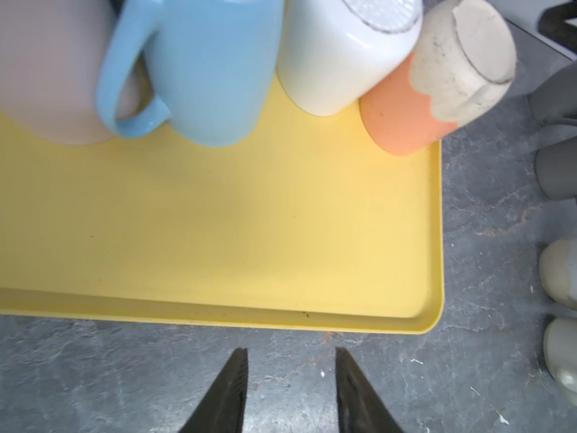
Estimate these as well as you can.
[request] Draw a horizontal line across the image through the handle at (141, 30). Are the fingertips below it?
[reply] Yes.
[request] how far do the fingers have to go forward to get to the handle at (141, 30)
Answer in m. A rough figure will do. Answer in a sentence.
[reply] Looking down the gripper's axis, the fingertips are behind the handle at (141, 30) by 0.07m.
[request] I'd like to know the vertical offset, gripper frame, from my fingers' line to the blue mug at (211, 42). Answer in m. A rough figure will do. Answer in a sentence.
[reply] The end-effector-frame vertical offset from the gripper line to the blue mug at (211, 42) comes out to 0.11m up.
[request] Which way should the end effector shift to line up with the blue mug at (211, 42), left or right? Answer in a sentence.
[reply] Compared with the jaws, the blue mug at (211, 42) is off to the left.
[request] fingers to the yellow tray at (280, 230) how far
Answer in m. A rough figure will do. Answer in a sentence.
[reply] The straight-line distance between the gripper tips and the yellow tray at (280, 230) is 0.11m.
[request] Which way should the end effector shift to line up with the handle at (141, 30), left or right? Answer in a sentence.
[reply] Relative to the gripper, the handle at (141, 30) is on the left.
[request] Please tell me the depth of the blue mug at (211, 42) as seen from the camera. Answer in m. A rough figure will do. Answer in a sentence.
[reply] In this image, the depth of the blue mug at (211, 42) is roughly 0.11m.
